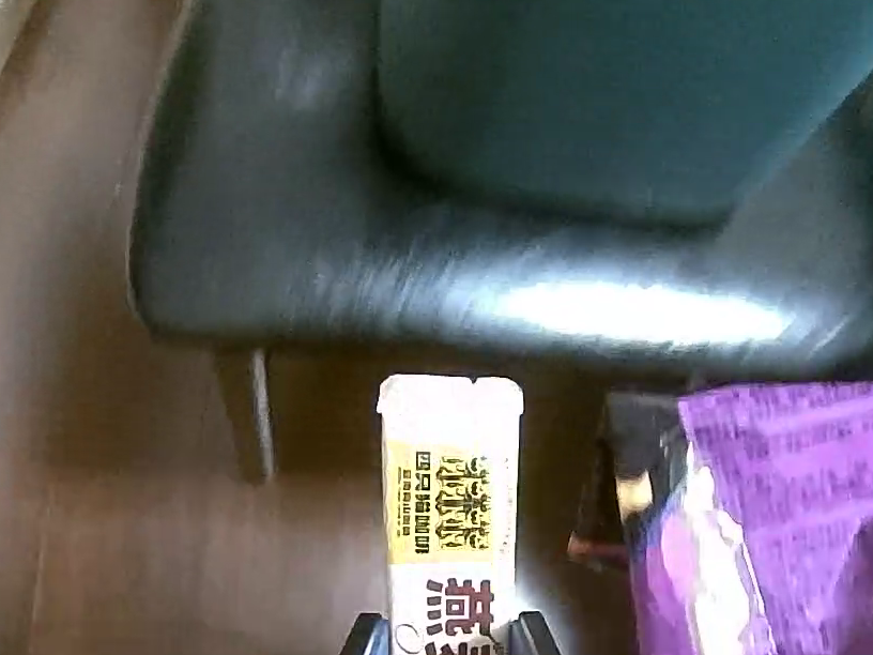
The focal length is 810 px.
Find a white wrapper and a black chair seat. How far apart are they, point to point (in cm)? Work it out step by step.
White wrapper: pixel (447, 431), depth ≈ 12.3 cm
Black chair seat: pixel (281, 224), depth ≈ 34.1 cm
Gap across the image ≈ 11.8 cm
Depth gap = 34.1 - 12.3 = 21.8 cm
Distance = √(gap across the image² + depth gap²) = √(11.8² + 21.8²) = 24.8 cm
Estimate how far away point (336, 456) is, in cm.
77.7
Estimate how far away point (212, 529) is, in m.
0.737
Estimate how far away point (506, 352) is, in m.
0.361
